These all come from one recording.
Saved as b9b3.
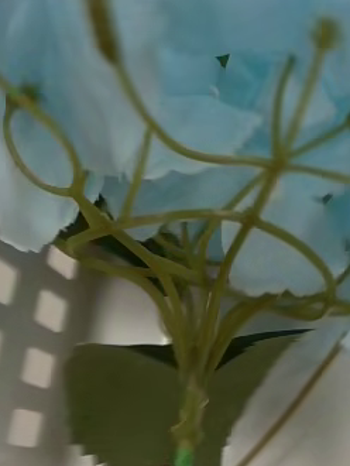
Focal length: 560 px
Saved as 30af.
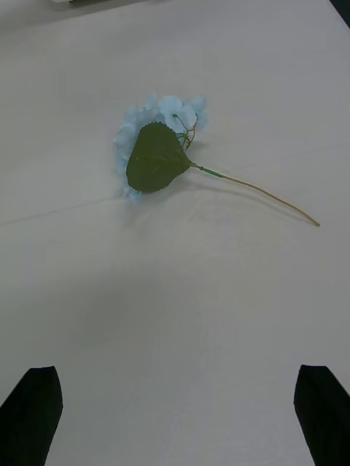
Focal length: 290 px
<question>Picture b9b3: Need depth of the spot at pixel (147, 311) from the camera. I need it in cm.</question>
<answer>25.5 cm</answer>
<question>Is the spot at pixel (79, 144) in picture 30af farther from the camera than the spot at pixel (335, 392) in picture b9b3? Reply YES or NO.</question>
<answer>YES</answer>
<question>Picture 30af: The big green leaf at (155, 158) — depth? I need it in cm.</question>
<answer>37.1 cm</answer>
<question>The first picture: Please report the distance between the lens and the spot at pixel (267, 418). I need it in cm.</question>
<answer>22.3 cm</answer>
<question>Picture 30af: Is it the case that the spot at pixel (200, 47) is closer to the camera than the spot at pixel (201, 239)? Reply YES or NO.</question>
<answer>NO</answer>
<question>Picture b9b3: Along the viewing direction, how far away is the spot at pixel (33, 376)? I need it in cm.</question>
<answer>23.4 cm</answer>
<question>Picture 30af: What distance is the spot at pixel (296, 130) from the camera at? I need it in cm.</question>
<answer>43.1 cm</answer>
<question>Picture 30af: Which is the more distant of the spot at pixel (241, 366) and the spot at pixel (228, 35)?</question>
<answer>the spot at pixel (228, 35)</answer>
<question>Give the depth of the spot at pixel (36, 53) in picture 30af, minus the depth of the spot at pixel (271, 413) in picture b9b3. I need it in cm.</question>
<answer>32.2 cm</answer>
